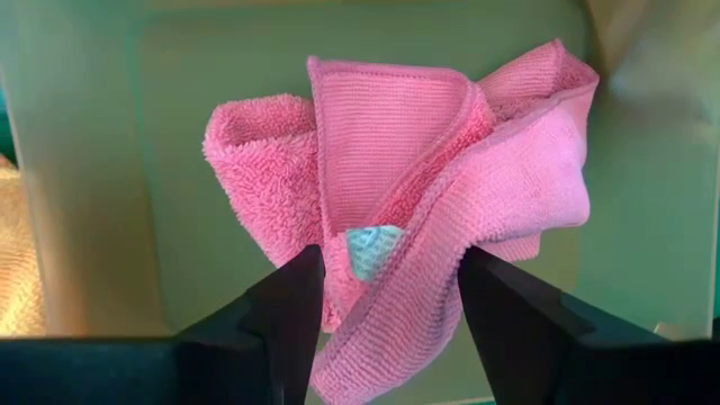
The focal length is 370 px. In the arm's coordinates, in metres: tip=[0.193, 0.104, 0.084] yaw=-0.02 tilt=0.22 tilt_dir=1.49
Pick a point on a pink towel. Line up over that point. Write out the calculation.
Pink towel: at (406, 179)
Spot straight below the gripper: (394, 263)
Gap right in the image ≈ 0.012 m
Gap up in the image ≈ 0.020 m
Image right, in the arm's axes = (cos(yaw), sin(yaw)) = (cos(-0.02), sin(-0.02)) = (1.000, -0.020)
Image up, in the arm's axes = (-sin(yaw), cos(yaw)) = (0.020, 1.000)
Move = gap right × image right + gap up × image up = 0.012 × (1.000, -0.020) + 0.020 × (0.020, 1.000) = (0.012, 0.020) m
Goal = tip + move = (0.193, 0.104) + (0.012, 0.020) = (0.205, 0.124) m
Distance to move = √(0.012² + 0.020²) = 0.023 m
Already lined up (within 0.02 m)? 0.023 ≥ 0.02, so no
